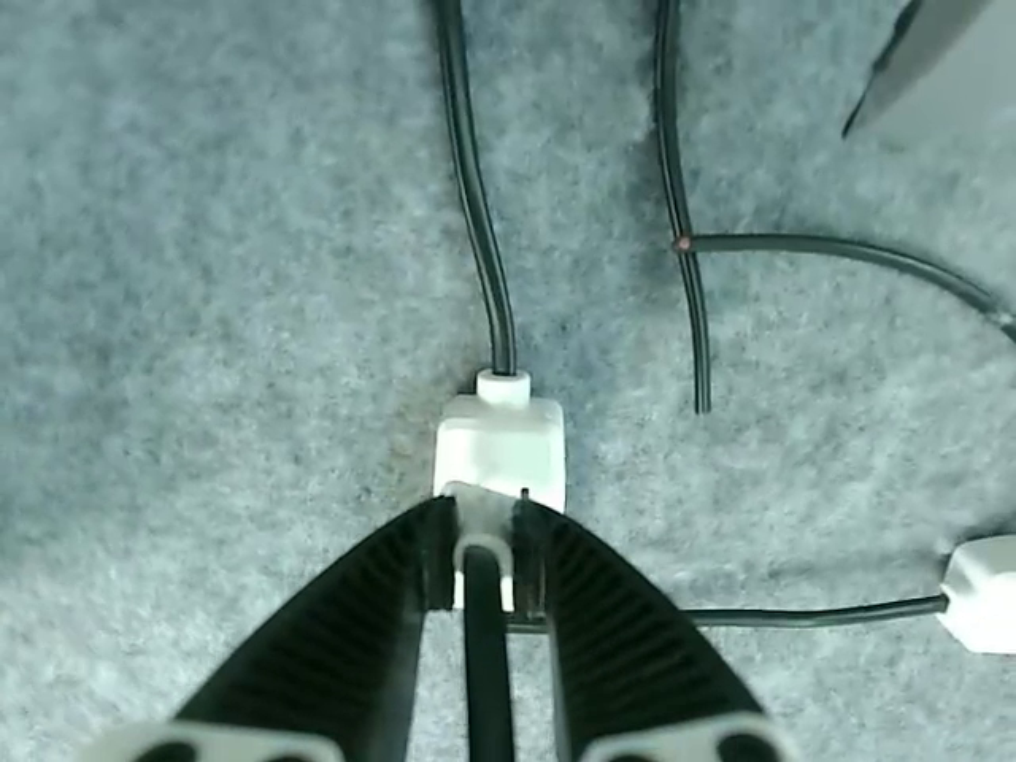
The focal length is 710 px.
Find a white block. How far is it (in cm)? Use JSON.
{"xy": [500, 446], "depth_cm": 15.5}
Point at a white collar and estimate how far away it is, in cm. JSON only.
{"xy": [484, 511], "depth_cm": 13.1}
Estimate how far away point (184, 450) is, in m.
0.162
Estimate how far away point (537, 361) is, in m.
0.167
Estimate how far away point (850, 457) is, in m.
0.191
